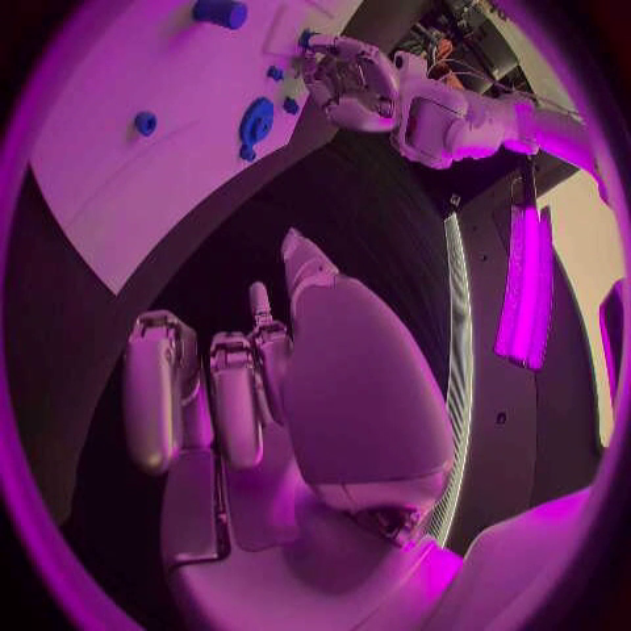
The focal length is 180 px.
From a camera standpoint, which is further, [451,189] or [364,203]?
[451,189]

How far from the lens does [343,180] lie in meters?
1.096

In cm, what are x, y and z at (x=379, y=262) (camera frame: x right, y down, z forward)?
(41.7, -26.6, 102.5)

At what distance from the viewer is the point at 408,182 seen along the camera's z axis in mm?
1685

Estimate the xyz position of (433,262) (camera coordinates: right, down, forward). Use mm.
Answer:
(1125, -400, 1386)

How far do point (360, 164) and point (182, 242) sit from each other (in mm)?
1547

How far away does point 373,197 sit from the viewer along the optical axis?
3.971ft

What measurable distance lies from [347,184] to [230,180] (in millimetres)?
1089

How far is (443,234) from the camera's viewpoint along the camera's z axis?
176.2 cm

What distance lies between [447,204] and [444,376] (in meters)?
2.090

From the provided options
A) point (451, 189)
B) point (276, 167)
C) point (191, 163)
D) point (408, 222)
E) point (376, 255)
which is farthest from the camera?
point (451, 189)

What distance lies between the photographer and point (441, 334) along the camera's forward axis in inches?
45.76

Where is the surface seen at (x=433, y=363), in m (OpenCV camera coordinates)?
(0.839, 0.261, 1.039)

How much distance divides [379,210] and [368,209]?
122mm

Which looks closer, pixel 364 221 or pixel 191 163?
pixel 191 163

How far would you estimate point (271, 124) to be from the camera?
0.196 metres

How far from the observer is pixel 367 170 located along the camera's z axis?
1307mm

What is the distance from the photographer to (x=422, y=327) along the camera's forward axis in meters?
1.072

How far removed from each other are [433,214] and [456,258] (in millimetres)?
562

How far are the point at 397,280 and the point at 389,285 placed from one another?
100mm

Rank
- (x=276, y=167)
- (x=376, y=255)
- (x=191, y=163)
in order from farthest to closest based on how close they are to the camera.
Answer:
(x=376, y=255), (x=276, y=167), (x=191, y=163)

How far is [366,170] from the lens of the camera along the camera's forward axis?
4.245ft
